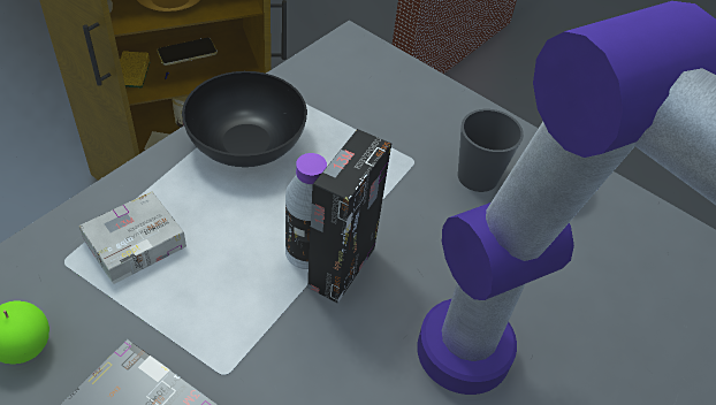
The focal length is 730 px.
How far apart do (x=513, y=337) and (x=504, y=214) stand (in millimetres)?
226

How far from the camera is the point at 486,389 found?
718 mm

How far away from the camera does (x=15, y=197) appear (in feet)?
6.423

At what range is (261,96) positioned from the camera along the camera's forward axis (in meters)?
0.946

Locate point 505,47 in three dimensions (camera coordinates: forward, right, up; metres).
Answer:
(2.560, 0.509, 0.533)

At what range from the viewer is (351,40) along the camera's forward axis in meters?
1.080

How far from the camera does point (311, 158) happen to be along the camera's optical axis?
718mm

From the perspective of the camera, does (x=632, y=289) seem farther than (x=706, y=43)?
Yes

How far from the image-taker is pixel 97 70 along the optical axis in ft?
5.051

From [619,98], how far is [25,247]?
0.654 metres

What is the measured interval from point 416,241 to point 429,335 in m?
0.149

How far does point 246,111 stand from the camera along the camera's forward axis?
0.948 m

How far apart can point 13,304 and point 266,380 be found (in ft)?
0.837

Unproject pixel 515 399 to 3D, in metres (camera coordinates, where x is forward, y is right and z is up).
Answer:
(0.725, 0.154, -0.194)

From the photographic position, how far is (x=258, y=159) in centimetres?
84.6
